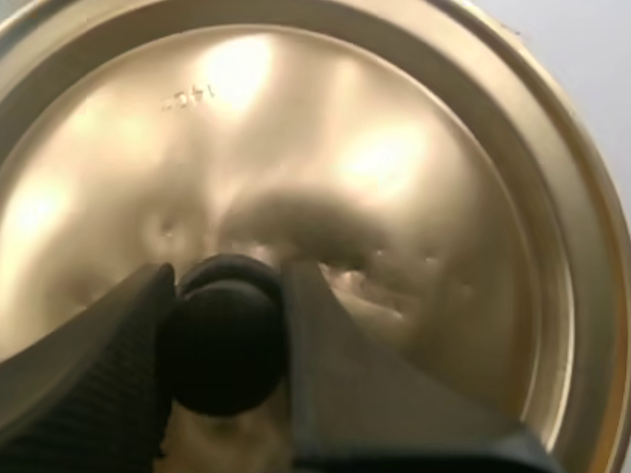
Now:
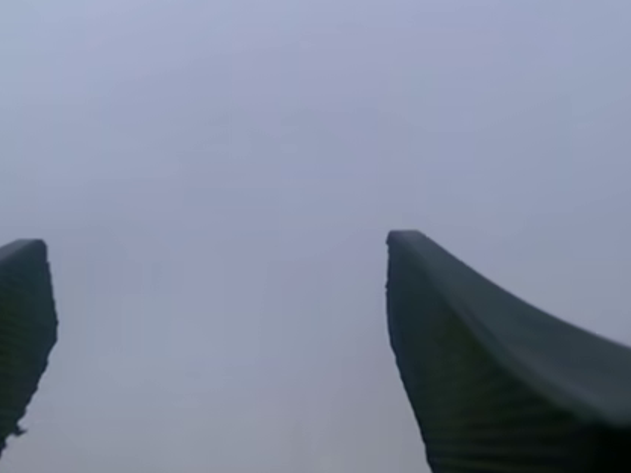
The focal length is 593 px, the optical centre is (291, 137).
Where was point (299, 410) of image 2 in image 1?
out of view
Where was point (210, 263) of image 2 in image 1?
out of view
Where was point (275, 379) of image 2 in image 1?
out of view
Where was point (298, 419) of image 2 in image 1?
out of view
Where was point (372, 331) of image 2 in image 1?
out of view
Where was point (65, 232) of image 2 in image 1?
out of view
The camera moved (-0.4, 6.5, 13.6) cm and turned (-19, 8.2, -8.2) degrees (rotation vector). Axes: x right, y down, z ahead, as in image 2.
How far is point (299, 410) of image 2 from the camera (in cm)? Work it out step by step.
Match in image 1: out of view, so can't triangulate
Estimated depth ~ 33.2 cm
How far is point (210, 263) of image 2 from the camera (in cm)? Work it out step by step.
Match in image 1: out of view, so can't triangulate
Estimated depth ~ 29.8 cm
